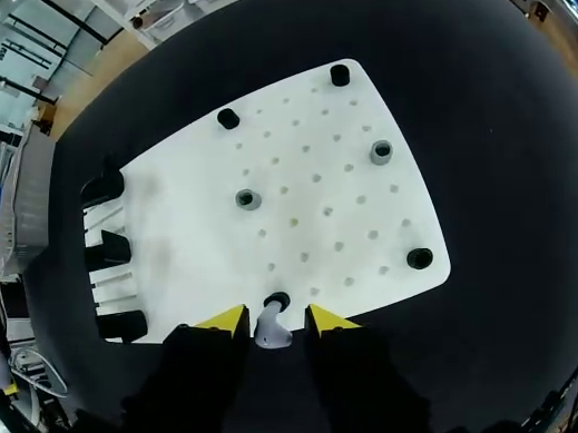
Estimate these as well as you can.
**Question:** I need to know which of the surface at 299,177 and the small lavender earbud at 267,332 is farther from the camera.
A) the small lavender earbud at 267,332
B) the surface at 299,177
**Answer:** B

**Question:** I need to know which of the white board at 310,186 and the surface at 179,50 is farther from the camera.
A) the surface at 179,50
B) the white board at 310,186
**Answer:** A

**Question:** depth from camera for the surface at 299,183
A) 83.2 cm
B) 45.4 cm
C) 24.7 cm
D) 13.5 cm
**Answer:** D

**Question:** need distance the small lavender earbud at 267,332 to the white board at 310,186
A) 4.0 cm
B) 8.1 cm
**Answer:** B

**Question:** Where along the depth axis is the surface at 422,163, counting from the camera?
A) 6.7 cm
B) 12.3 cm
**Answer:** B

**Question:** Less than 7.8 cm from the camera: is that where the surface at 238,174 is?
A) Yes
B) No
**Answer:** B

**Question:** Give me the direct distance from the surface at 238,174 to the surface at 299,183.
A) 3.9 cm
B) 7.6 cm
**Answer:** A

